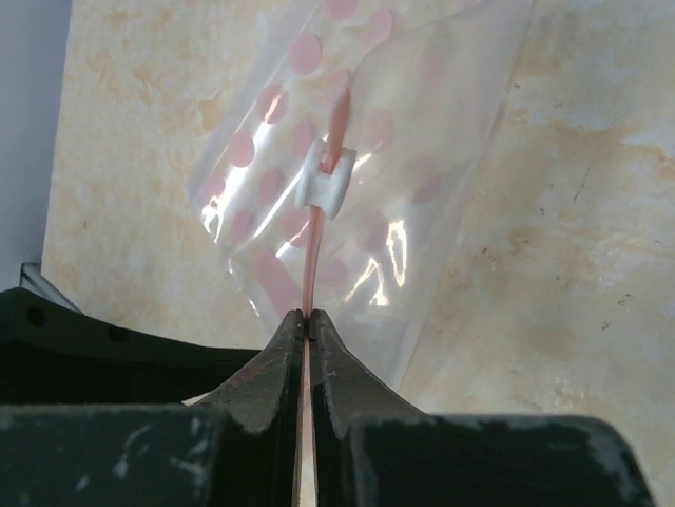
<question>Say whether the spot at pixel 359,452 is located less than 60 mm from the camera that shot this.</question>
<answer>yes</answer>
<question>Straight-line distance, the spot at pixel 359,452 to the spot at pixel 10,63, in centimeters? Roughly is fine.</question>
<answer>approximately 71 cm</answer>
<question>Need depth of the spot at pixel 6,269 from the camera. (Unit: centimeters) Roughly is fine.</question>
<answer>approximately 62 cm</answer>
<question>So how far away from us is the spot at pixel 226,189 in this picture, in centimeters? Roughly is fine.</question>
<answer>approximately 35 cm</answer>
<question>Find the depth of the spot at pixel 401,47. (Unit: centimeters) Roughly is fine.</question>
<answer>approximately 25 cm</answer>
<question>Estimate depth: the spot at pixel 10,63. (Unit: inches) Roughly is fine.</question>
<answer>approximately 22 in</answer>
